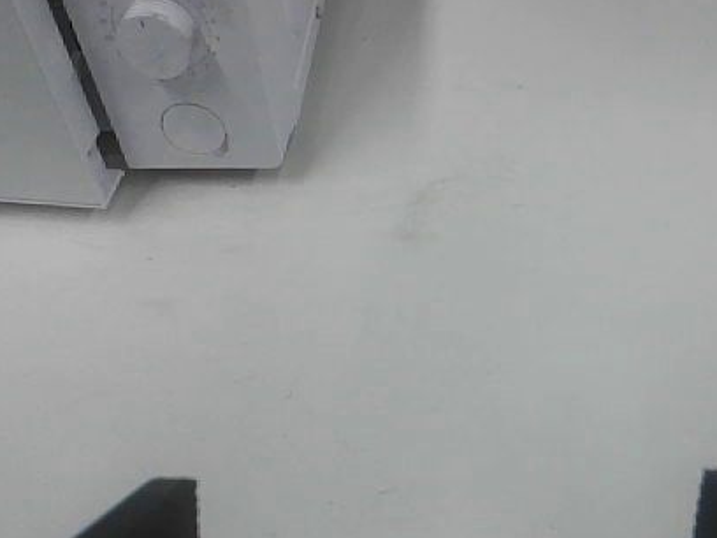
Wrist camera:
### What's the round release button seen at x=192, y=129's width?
Best guess: 1.4 inches.

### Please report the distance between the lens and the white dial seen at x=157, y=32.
Depth: 17.1 inches.

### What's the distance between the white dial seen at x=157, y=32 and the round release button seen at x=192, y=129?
roughly 2.9 inches

